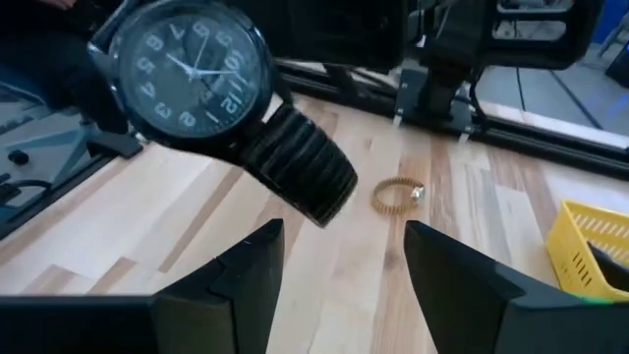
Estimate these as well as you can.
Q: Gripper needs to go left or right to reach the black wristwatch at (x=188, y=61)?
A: left
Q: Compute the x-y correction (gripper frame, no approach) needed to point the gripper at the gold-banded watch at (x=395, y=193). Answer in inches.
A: right: 3.5 and down: 3.9
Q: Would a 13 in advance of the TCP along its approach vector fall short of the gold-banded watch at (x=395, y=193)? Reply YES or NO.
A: NO.
